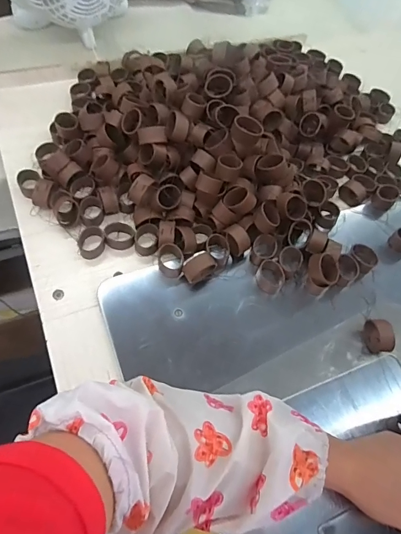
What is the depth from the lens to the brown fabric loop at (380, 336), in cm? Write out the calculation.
Opposite edges: (377, 319), (377, 354)
Real size across the view ≈ 3.8 cm
Size in pixels = 354 - 319 = 35 px
Focal length ≈ 390 px
Depth = focal length · real size / size in pixels = 390 · 3.8 / 35 = 42.3 cm
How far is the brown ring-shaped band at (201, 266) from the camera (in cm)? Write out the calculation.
Opposite edges: (184, 277), (213, 258)
Real size across the view ≈ 3.9 cm
Size in pixels = √((213 - 184)² + (277 - 258)²) = 35 px
Depth = focal length · real size / size in pixels = 390 · 3.9 / 35 = 43.5 cm
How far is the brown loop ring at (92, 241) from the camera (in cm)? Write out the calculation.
Opposite edges: (91, 226), (91, 259)
Real size across the view ≈ 4.0 cm
Size in pixels = 259 - 226 = 33 px
Depth = focal length · real size / size in pixels = 390 · 4.0 / 33 = 47.3 cm
